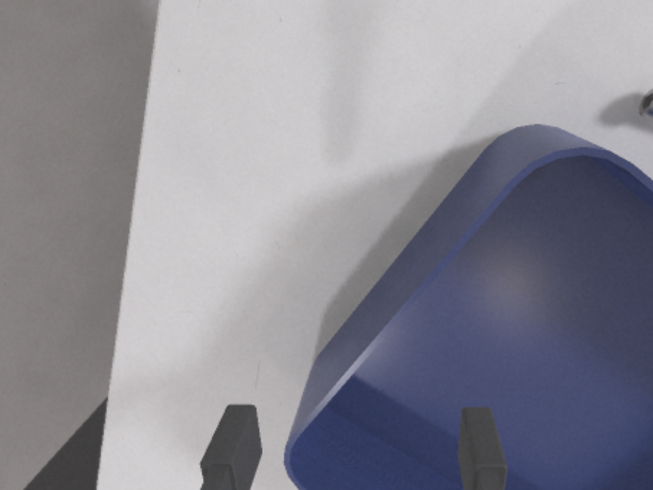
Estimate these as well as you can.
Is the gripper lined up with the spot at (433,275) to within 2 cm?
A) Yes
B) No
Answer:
B)
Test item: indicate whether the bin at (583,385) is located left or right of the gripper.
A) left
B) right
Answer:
B)
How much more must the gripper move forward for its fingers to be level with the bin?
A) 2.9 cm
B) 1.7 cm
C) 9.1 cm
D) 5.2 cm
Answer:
C)
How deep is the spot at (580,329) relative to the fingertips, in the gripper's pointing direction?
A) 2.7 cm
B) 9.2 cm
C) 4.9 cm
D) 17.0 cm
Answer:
B)
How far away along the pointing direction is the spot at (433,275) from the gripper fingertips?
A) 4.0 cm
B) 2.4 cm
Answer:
A)
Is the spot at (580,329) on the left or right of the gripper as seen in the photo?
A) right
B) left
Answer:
A)
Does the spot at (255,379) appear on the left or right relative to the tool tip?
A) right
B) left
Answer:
B)
